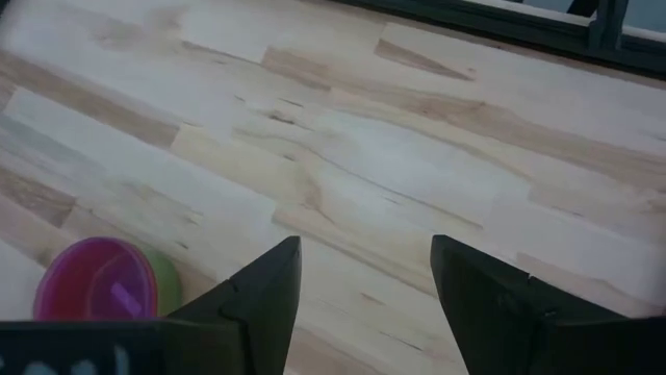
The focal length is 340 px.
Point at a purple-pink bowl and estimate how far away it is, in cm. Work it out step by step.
Location: (99, 280)
Opposite edges: (43, 279), (154, 279)
Size in the image = 154 - 43 = 111 px
Real size ~ 10.3 cm
Depth = focal length * real size / size in the image = 340 * 10.3 / 111 = 31.5 cm
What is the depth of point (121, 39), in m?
0.431
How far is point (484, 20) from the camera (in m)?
0.325
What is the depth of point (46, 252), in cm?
38.1
